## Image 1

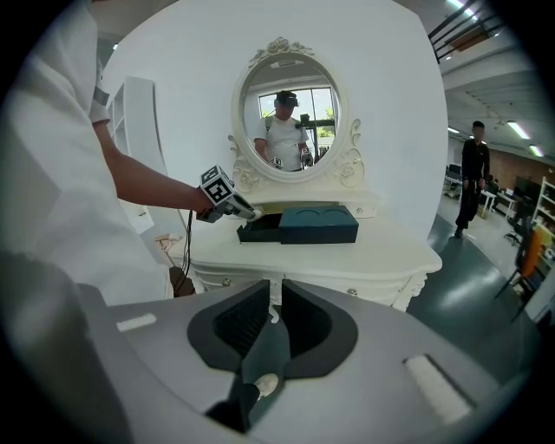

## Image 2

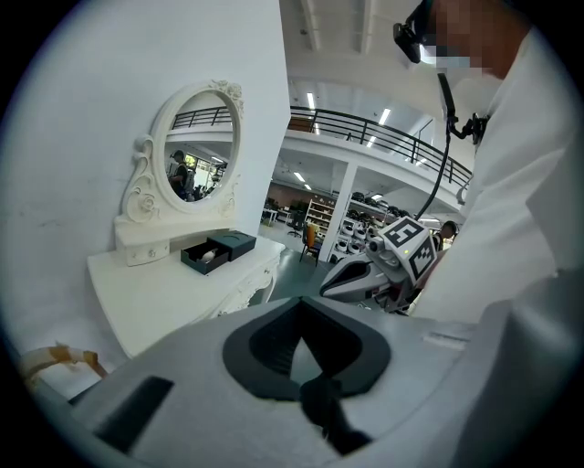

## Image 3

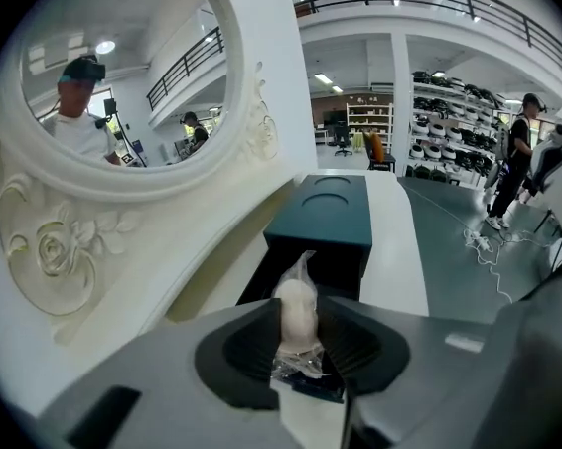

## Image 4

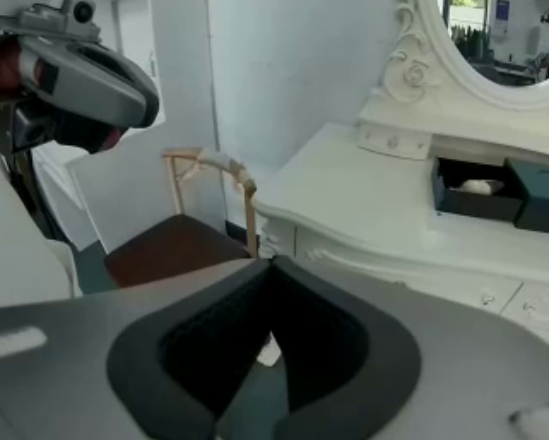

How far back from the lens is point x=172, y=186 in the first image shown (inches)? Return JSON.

{"answer_in": 11.0}

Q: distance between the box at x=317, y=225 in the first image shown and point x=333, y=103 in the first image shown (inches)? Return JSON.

{"answer_in": 22.6}

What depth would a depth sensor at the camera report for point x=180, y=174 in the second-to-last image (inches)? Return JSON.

{"answer_in": 9.5}

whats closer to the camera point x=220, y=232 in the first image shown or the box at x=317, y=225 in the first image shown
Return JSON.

{"answer": "box at x=317, y=225 in the first image shown"}

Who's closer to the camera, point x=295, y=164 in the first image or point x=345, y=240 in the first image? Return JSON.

{"answer": "point x=345, y=240 in the first image"}

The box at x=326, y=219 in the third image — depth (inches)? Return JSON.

{"answer_in": 8.8}

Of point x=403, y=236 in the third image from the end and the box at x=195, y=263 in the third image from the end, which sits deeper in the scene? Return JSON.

{"answer": "box at x=195, y=263 in the third image from the end"}

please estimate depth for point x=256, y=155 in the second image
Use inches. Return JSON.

{"answer_in": 39.9}

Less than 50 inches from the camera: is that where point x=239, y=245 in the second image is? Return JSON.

{"answer": true}

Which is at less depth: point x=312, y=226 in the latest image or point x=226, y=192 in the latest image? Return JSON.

{"answer": "point x=312, y=226 in the latest image"}

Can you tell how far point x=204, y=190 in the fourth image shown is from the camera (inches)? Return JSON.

{"answer_in": 46.9}

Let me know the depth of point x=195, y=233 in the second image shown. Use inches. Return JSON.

{"answer_in": 23.0}

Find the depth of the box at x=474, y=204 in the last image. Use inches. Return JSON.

{"answer_in": 15.8}

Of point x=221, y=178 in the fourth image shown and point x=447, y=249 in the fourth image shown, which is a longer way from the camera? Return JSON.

{"answer": "point x=221, y=178 in the fourth image shown"}

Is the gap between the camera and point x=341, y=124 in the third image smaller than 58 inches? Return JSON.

{"answer": false}

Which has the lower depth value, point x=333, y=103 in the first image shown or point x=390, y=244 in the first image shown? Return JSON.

{"answer": "point x=390, y=244 in the first image shown"}

